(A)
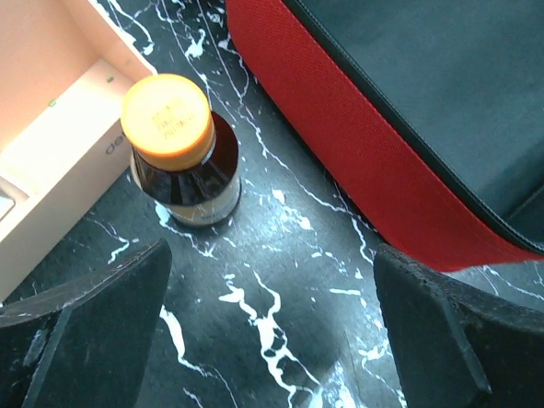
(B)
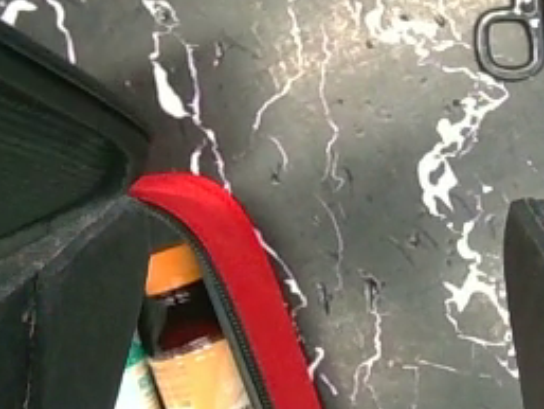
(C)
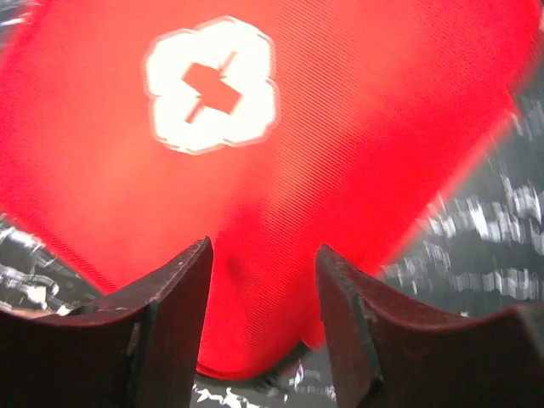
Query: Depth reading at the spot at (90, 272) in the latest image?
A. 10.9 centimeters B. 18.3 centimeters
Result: B.
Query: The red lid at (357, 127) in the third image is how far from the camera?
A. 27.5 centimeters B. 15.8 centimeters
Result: B.
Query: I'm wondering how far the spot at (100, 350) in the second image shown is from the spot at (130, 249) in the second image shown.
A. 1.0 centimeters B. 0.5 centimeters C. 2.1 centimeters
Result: C.
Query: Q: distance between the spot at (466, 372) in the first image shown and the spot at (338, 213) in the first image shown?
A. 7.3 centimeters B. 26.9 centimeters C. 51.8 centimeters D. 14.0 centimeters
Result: D.
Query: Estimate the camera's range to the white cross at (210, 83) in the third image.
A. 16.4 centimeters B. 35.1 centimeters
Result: A.
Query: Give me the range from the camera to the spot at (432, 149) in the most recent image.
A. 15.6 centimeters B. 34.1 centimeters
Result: A.
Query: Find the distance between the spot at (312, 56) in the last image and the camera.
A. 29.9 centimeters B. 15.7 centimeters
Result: B.
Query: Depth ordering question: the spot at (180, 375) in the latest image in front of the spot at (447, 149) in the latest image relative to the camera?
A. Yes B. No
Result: A.
